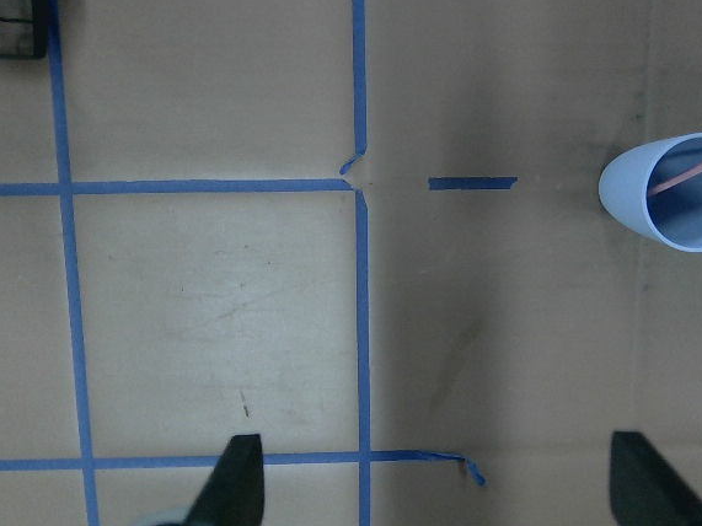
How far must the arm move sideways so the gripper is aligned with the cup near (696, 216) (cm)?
right by 21.5
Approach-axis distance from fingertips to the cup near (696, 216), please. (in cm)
27.4
